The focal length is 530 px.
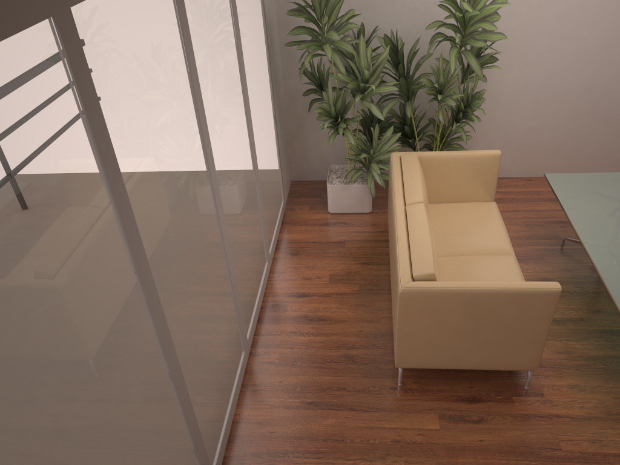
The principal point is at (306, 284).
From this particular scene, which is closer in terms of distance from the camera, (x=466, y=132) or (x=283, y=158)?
(x=466, y=132)

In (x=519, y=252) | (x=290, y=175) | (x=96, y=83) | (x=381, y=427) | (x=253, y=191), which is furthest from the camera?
(x=290, y=175)

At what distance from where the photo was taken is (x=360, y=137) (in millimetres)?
4799

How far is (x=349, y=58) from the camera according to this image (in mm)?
4814

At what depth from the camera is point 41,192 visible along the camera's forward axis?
1363 millimetres

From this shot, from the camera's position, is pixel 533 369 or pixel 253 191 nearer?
pixel 533 369

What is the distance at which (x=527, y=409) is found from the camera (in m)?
3.21

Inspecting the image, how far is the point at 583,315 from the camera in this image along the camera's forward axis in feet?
12.5

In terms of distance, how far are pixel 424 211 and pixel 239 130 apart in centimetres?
131

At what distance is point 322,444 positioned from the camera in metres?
3.12

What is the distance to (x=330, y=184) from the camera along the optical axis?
16.3 feet

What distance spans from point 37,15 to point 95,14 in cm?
33

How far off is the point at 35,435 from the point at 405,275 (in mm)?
2133

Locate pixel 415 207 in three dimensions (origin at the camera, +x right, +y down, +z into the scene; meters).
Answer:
(0.73, -0.51, 3.54)

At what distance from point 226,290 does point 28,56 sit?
1.93m

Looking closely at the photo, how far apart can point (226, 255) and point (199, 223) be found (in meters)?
0.50

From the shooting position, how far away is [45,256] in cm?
138

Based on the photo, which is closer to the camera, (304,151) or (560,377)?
(560,377)

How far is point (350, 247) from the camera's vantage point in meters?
4.70

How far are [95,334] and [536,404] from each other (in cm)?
266

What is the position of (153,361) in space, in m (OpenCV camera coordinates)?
(-0.59, 0.30, 2.08)

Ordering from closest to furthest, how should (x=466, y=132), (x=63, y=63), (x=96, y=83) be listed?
(x=63, y=63) → (x=96, y=83) → (x=466, y=132)

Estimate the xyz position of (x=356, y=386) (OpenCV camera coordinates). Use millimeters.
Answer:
(323, 658, 3443)
